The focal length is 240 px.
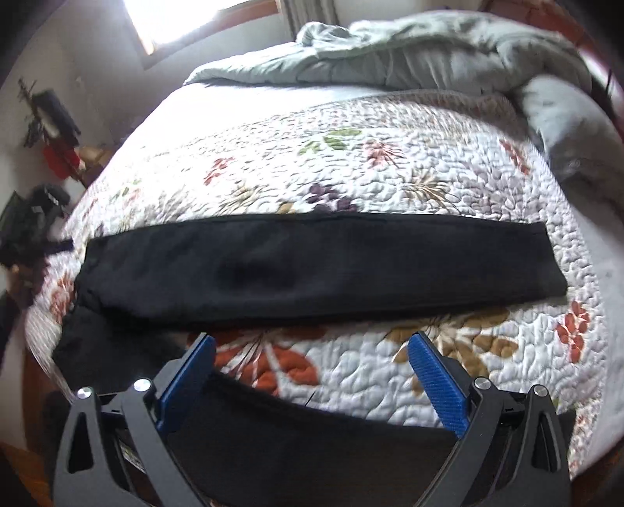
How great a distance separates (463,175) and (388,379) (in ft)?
1.027

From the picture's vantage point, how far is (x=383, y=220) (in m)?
0.285

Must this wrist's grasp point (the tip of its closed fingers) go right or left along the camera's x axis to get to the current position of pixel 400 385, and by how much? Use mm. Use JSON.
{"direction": "right", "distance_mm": 83}

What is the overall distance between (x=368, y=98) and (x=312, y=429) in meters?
0.655

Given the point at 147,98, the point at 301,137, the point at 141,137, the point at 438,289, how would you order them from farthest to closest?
1. the point at 147,98
2. the point at 141,137
3. the point at 301,137
4. the point at 438,289

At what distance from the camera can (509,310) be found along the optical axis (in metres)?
0.195

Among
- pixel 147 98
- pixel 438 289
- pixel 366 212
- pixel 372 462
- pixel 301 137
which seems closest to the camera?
pixel 372 462

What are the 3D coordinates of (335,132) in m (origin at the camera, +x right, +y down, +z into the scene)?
(0.047, -0.264, 0.421)

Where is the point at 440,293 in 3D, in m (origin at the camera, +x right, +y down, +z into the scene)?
(0.133, 0.028, 0.222)

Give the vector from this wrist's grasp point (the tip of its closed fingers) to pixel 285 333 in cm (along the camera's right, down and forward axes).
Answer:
(-2.9, 3.5, 11.5)

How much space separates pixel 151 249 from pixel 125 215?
0.799 feet

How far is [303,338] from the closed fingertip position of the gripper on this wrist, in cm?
11.5

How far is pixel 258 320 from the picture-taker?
25.5 cm

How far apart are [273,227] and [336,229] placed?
8.5cm

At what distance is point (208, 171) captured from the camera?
0.462 metres

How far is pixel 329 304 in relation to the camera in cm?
24.1

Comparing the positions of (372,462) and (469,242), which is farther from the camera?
(469,242)

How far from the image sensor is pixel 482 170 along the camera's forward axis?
0.973 feet

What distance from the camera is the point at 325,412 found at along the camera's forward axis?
19.5 cm

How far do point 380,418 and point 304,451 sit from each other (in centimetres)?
7.9

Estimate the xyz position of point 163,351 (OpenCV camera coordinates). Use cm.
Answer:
(-19.5, 11.2, 25.6)

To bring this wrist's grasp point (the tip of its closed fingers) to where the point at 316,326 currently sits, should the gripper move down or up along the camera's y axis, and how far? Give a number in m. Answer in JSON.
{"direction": "down", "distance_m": 0.026}

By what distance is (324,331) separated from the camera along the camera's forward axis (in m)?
0.236

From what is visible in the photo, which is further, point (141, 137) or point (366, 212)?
point (141, 137)

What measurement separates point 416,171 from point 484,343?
0.850ft

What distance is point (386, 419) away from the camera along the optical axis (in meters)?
0.185

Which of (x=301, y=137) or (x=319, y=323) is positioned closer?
(x=319, y=323)
